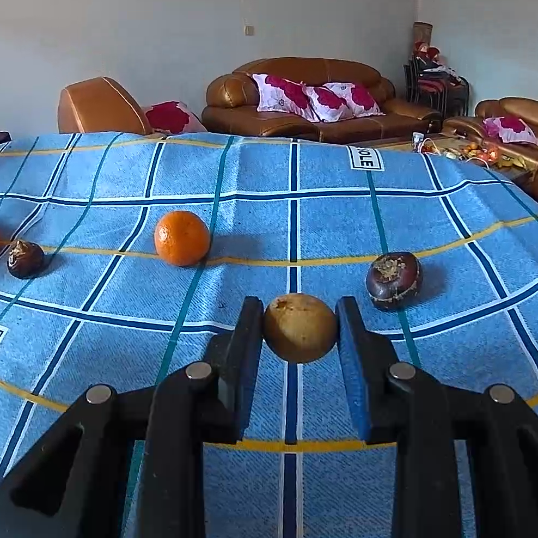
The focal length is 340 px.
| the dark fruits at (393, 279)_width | 4.1cm |
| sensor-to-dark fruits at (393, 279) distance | 22.3cm |
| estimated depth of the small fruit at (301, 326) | 10.5cm |
